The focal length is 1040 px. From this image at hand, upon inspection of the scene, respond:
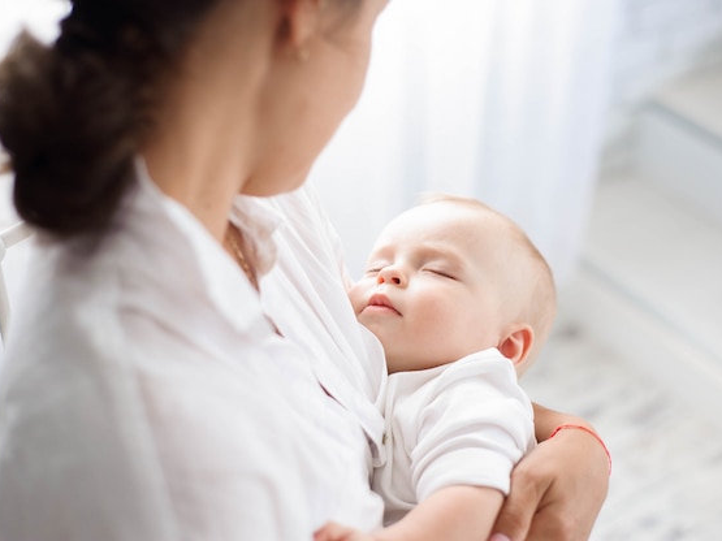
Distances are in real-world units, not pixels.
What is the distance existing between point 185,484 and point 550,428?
613 mm

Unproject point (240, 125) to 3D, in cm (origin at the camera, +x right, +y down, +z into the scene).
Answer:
(-9, -11, 82)

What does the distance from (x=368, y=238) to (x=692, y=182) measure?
41.2 inches

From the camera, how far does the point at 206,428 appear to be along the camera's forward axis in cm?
73

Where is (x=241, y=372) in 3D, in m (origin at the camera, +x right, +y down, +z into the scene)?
(-0.09, 0.08, 0.80)

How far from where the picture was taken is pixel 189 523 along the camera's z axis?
0.72 m

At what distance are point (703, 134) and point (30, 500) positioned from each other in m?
2.14

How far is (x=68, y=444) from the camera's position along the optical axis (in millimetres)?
714

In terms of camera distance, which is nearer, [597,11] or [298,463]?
[298,463]

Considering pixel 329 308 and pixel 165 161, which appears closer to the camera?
pixel 165 161

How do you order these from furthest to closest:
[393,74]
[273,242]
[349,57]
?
[393,74] > [273,242] > [349,57]

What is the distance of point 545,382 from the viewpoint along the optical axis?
2.37 metres

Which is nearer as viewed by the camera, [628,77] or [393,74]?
[393,74]

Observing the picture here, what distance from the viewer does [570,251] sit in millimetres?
2422

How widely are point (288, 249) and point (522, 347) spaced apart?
36 centimetres

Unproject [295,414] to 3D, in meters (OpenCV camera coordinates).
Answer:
(-0.06, 0.12, 0.89)

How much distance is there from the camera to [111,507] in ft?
2.32

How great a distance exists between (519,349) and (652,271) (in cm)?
125

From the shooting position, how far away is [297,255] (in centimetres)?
112

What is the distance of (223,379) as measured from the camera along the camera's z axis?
77cm

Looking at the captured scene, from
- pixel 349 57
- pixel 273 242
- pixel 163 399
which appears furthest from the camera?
pixel 273 242

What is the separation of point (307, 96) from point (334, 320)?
0.33 metres

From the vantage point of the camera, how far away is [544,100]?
2148mm
